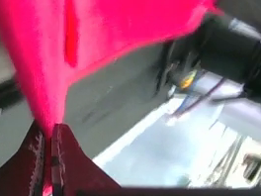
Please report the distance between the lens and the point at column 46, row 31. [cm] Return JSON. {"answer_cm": 14.7}
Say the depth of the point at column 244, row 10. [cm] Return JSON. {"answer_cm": 24.2}
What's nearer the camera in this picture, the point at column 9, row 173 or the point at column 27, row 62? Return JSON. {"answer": "point at column 9, row 173"}
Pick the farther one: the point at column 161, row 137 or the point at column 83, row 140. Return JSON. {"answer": "point at column 161, row 137"}
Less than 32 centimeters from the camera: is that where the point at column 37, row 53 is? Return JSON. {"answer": true}
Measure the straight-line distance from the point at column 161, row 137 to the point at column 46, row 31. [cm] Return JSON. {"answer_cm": 42.0}
